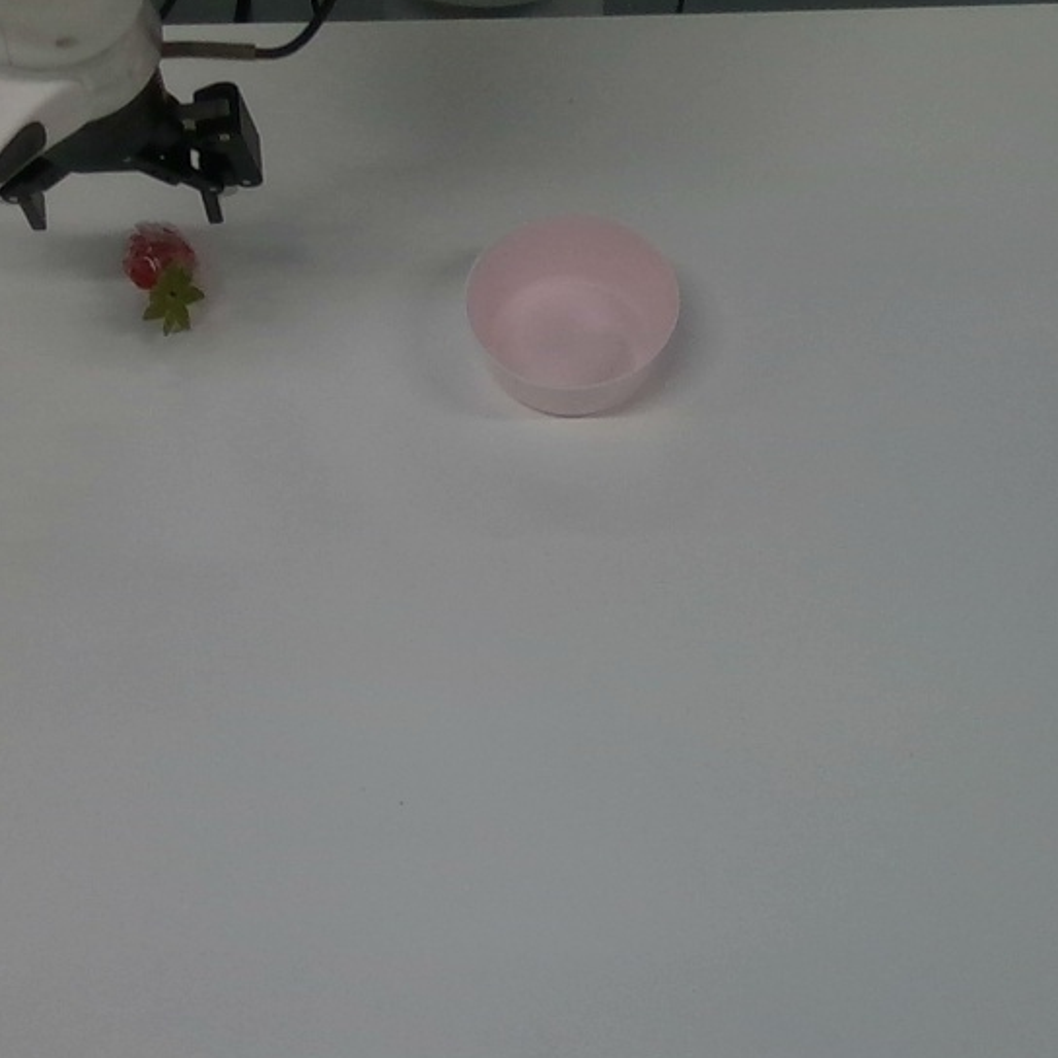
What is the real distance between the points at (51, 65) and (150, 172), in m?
0.148
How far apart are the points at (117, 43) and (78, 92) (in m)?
0.028
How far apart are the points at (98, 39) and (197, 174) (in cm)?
16.7
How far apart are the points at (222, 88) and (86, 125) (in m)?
0.091
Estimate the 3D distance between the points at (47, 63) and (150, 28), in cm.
5.3
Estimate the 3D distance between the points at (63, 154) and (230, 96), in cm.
9.2
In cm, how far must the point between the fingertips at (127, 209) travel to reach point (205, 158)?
6.7
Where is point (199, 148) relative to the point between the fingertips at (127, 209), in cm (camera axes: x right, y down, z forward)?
4.9, -2.1, -4.0
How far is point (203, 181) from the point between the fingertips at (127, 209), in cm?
6.8
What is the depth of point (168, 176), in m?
0.880
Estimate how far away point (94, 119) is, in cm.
78.4
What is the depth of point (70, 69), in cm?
73.0
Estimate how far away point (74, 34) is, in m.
0.713
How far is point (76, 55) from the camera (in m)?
0.722
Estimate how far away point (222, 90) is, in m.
0.854
